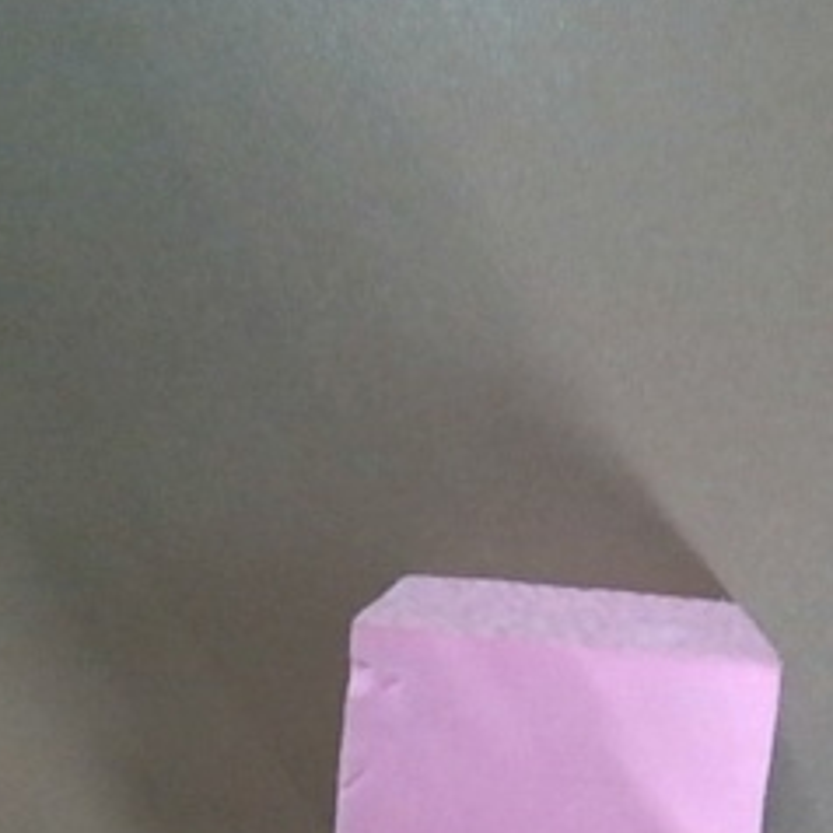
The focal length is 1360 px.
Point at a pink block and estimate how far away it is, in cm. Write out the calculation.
Position in the image: (554, 750)
Opposite edges: (343, 735), (768, 773)
Size in pixels = √((768 − 343)² + (773 − 735)²) = 427 px
True size ≈ 5.9 cm
Distance from the camera = focal length × true size / size in pixels = 1360 × 5.9 / 427 = 18.8 cm
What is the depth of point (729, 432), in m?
0.24
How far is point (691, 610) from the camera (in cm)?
22.8
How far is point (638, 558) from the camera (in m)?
0.24
